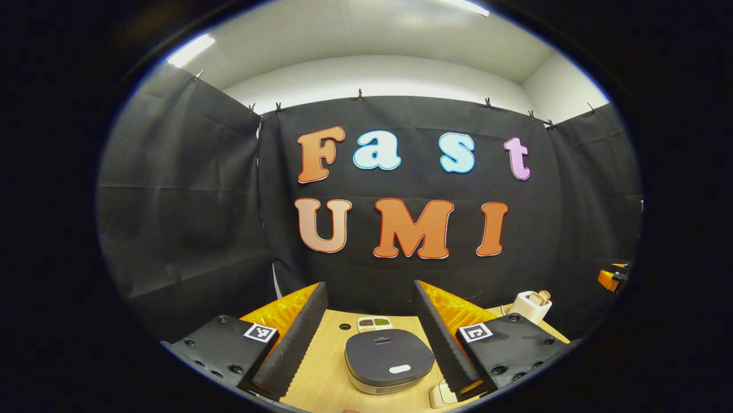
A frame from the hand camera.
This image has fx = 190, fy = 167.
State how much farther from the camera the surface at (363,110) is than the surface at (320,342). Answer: roughly 12.0 inches
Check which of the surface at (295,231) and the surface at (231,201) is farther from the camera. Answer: the surface at (295,231)
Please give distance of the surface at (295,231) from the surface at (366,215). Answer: roughly 17.1 inches
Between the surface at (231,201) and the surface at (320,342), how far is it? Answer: roughly 33.9 inches
